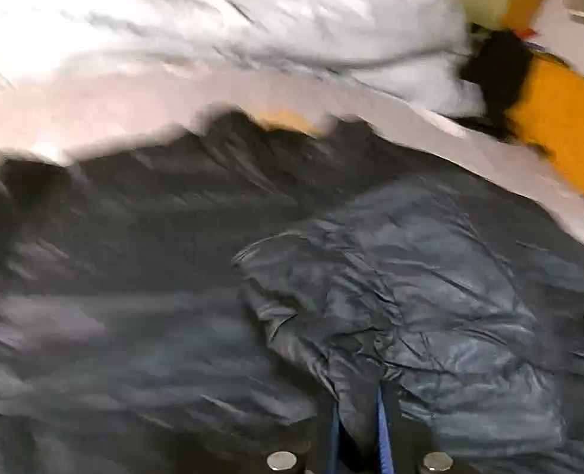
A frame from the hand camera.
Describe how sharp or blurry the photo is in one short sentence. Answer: Much of the photo is blurred, though the folded fabric near the gripper is somewhat clearer.
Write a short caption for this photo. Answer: Gripper on a crumpled black padded garment
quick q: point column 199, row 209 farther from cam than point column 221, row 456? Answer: Yes.
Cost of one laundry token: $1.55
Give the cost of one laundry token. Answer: $1.55
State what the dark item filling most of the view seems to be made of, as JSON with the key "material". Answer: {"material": "shiny synthetic fabric"}
